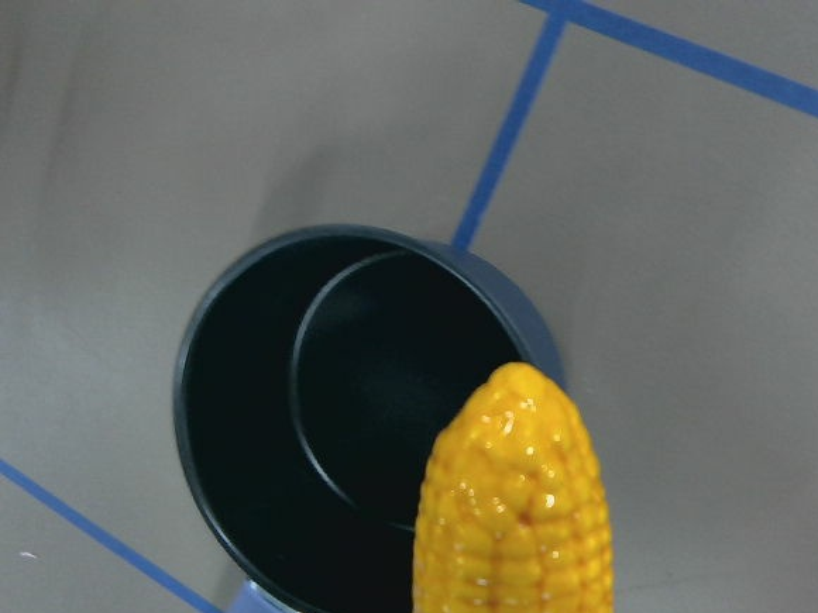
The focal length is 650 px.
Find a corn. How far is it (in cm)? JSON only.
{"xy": [512, 543], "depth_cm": 12.8}
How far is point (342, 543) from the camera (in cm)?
33.2
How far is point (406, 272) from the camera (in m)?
0.335
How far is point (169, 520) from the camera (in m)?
0.414
